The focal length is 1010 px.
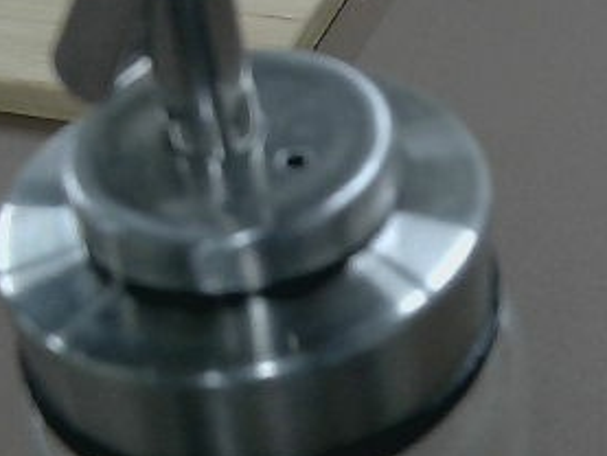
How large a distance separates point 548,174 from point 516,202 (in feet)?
0.06

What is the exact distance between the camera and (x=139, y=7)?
0.09 m

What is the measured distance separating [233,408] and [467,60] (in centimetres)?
33.0

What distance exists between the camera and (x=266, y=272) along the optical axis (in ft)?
0.31

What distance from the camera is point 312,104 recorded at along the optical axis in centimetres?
10.6

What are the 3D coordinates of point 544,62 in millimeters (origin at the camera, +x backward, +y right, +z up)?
(-400, 96, 66)

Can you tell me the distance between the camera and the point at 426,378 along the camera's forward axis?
0.10 meters

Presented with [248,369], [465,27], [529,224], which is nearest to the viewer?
[248,369]

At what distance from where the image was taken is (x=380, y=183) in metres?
0.10

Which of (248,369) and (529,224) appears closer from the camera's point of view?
(248,369)

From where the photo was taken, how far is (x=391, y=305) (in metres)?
0.10

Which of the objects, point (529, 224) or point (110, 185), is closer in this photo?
point (110, 185)

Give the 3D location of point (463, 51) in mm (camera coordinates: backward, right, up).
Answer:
(-413, 65, 72)

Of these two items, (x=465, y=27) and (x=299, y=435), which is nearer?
(x=299, y=435)

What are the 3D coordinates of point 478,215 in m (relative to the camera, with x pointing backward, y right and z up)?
(-0.102, 0.018, 0.001)

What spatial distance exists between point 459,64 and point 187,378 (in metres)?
0.33

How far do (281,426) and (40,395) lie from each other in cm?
2.7

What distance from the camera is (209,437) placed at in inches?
3.91

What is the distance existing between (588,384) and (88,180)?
21.3 centimetres

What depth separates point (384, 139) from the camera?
0.10 m

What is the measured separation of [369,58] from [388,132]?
0.32m

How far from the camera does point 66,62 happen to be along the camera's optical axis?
10.2 centimetres

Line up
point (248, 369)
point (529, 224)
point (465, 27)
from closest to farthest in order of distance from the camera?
point (248, 369) → point (529, 224) → point (465, 27)
